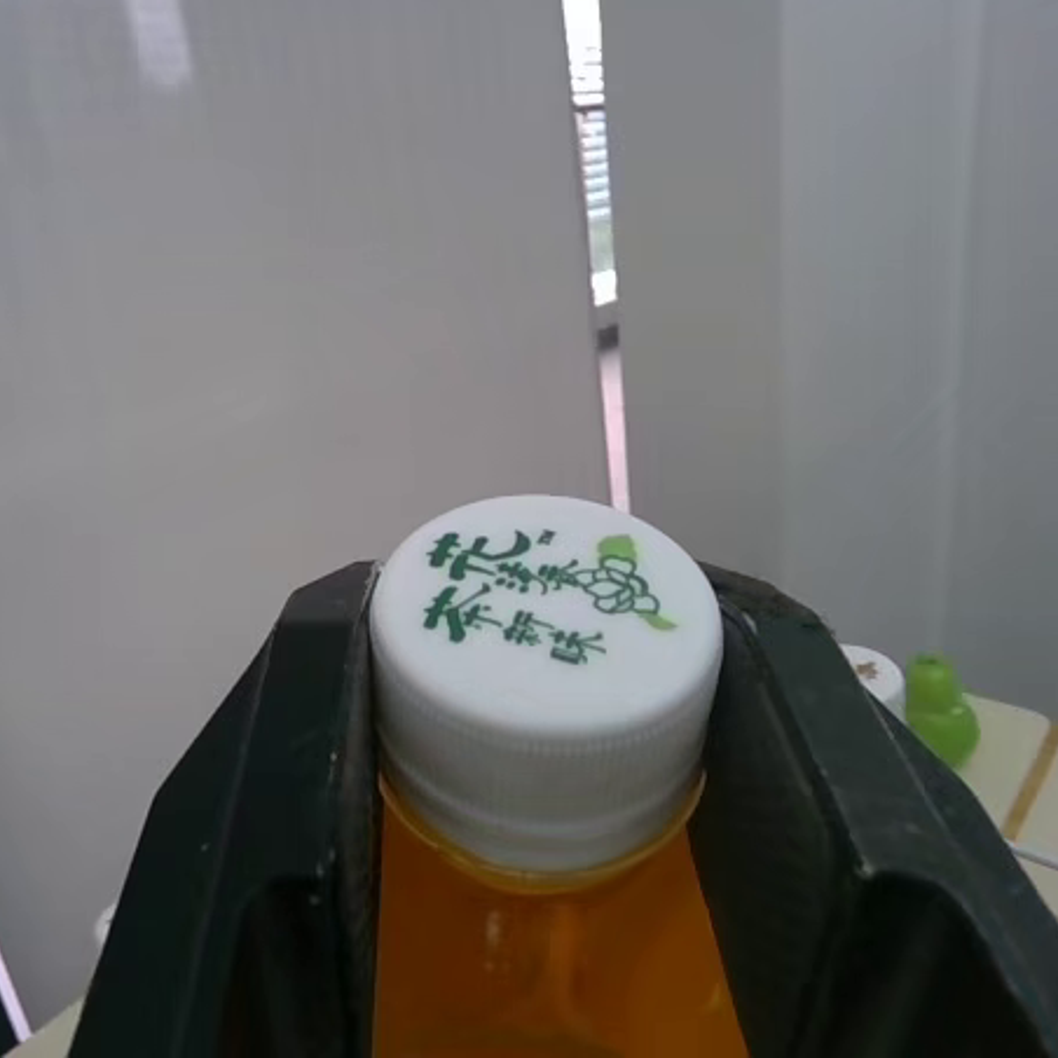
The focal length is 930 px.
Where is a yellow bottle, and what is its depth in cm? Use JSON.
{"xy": [544, 630], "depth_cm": 7.7}
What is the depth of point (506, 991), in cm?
8.4
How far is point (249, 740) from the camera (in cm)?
6.7
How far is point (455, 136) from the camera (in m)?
0.84
